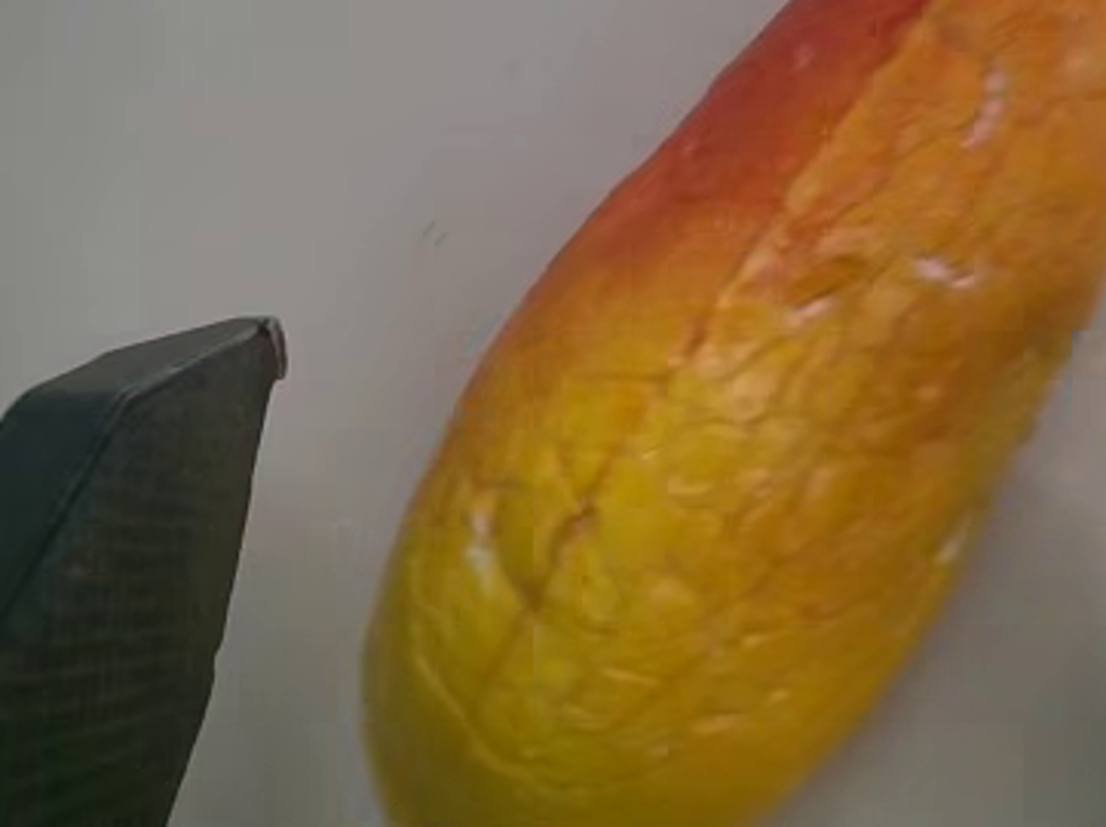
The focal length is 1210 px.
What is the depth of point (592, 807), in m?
0.085
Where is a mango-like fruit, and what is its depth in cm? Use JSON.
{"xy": [804, 372], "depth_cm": 9.0}
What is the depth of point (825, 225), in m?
0.094
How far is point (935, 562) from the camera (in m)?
0.095
